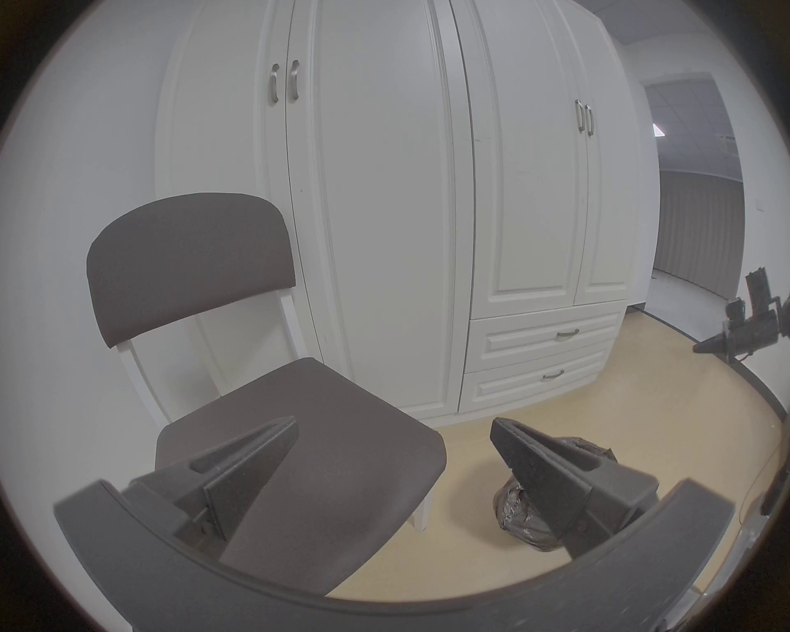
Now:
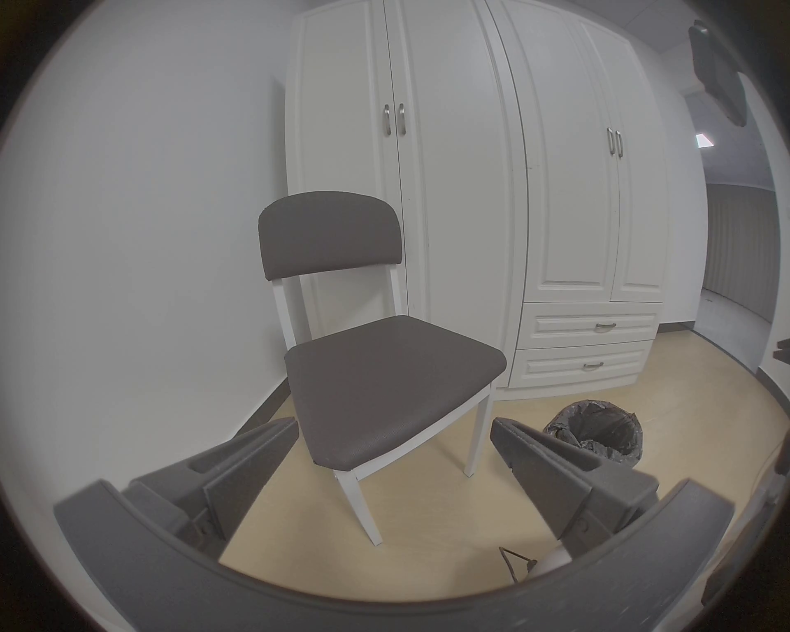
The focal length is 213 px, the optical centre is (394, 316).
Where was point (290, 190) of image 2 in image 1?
[159, 197]
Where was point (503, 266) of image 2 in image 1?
[441, 277]
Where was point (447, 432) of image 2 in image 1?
hidden
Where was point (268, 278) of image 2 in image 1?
[108, 342]
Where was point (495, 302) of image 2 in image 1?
[433, 323]
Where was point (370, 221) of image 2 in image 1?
[238, 232]
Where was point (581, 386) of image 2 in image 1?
[540, 396]
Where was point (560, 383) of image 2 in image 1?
[517, 398]
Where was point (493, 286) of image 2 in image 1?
[430, 304]
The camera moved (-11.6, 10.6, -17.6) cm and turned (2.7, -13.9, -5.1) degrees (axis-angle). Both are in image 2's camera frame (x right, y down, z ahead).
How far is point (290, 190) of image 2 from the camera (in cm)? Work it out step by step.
Match in image 1: (159, 197)
Lens distortion: too large to triangulate
Depth ≈ 64.1 cm
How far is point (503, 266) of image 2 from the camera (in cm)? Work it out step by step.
Match in image 1: (441, 277)
Lens distortion: too large to triangulate
Depth ≈ 63.6 cm
